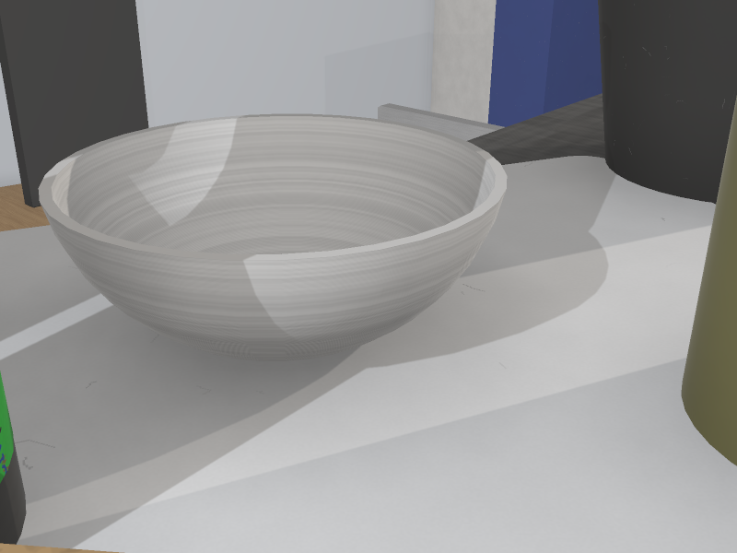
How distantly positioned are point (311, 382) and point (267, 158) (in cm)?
9.6

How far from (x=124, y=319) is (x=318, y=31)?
11.448 ft

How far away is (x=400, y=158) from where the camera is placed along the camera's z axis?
0.873 ft

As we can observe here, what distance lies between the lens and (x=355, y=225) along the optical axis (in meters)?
0.269

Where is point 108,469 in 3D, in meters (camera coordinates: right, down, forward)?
(-0.054, 0.040, 0.176)

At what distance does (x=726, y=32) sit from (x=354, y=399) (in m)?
0.196

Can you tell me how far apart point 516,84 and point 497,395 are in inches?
87.49

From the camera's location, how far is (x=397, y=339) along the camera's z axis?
8.96 inches

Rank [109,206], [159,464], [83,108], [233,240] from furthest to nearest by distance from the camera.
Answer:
[83,108] > [233,240] > [109,206] > [159,464]

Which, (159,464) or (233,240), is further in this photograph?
(233,240)

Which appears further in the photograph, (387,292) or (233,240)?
(233,240)

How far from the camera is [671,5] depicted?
0.302m

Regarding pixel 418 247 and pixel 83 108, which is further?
pixel 83 108

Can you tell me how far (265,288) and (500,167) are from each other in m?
0.084

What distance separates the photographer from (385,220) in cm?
26.5

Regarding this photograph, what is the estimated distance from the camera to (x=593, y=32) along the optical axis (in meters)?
2.385

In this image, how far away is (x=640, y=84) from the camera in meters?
0.327

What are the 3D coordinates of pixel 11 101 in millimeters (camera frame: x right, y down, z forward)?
(-1156, -565, 2725)

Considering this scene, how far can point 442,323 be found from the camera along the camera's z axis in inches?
9.31

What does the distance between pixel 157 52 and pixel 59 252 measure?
3.130m

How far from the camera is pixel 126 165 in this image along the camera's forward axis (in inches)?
9.87

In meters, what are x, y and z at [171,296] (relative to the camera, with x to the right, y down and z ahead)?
(-0.042, 0.004, 0.179)

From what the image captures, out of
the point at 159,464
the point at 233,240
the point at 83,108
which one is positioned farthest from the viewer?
the point at 83,108
